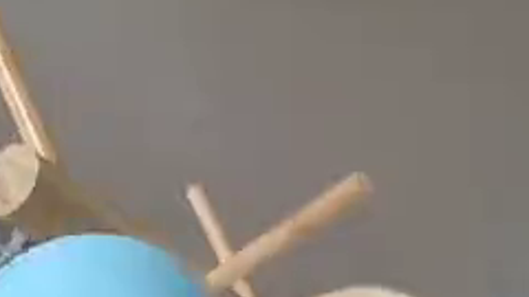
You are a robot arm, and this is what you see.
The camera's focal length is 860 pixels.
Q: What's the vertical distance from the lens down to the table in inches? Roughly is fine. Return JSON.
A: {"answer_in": 21}
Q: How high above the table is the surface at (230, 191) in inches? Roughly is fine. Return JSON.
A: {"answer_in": 0}
